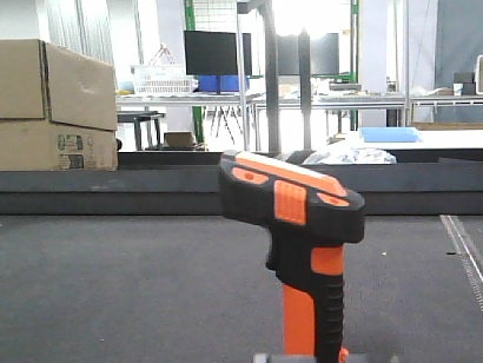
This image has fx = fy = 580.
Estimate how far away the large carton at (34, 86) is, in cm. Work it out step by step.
Actual size ~ 21.5 cm
Opposite edges: (34, 40), (34, 169)
Size in the image = 169 - 40 = 129 px
Depth = focal length * actual size / size in the image = 580 * 21.5 / 129 = 96.7 cm
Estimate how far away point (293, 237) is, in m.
0.39
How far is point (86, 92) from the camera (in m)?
1.14
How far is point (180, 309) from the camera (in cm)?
60.9
